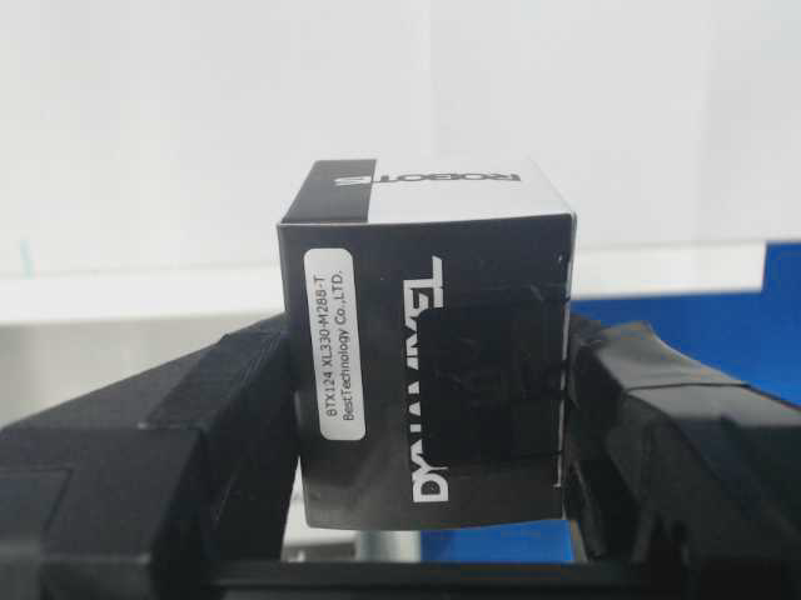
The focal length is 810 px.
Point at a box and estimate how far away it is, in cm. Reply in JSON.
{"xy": [427, 269], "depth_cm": 12.4}
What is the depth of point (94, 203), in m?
0.261
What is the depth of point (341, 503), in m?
0.145
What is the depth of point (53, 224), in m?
0.265
